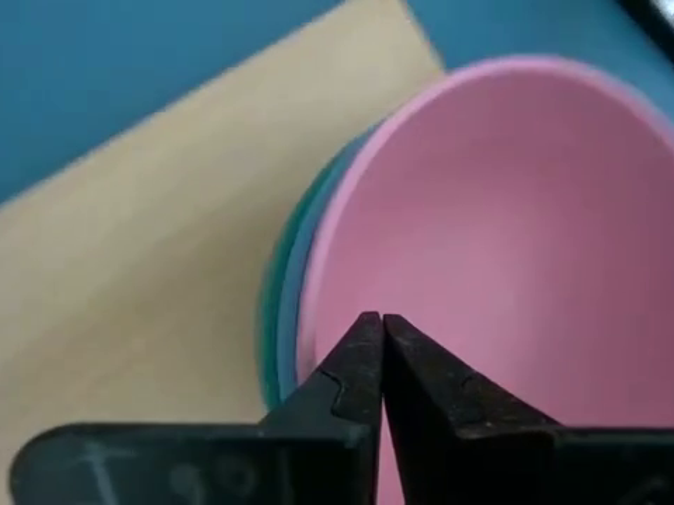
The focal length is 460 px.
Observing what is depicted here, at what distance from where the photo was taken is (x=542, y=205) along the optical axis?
0.170 meters

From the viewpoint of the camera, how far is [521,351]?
17.8cm

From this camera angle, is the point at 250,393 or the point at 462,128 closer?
the point at 462,128

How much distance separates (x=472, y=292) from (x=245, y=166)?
0.118m

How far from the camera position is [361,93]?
0.248 metres

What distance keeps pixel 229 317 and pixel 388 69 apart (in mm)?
164

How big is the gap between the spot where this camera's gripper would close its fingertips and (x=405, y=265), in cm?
6.4

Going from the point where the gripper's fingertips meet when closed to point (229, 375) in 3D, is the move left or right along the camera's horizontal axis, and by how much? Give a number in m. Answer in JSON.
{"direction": "left", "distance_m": 0.058}

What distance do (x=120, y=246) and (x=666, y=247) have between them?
20.8 cm

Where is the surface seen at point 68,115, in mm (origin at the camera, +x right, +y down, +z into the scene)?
(-120, -61, 199)

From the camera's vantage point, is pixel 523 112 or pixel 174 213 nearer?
pixel 523 112

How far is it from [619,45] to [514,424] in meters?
0.511

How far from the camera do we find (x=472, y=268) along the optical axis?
0.177m

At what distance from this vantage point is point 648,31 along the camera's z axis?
0.462m

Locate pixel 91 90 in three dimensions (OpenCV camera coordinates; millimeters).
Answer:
(-112, -74, 205)

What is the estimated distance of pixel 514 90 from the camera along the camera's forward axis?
131 mm

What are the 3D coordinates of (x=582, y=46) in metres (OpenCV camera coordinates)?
(0.224, -0.188, 0.412)

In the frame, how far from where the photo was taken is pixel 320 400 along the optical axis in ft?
0.210

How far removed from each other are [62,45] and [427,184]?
176mm

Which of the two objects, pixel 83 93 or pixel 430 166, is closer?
pixel 430 166

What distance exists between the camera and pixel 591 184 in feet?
0.526

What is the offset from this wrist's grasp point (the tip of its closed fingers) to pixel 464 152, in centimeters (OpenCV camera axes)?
(3.3, -5.3, 4.4)

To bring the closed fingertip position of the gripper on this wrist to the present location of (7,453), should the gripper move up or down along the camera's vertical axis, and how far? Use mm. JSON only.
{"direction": "down", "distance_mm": 55}

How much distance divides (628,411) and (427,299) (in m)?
0.081

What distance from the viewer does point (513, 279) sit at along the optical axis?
0.178 metres
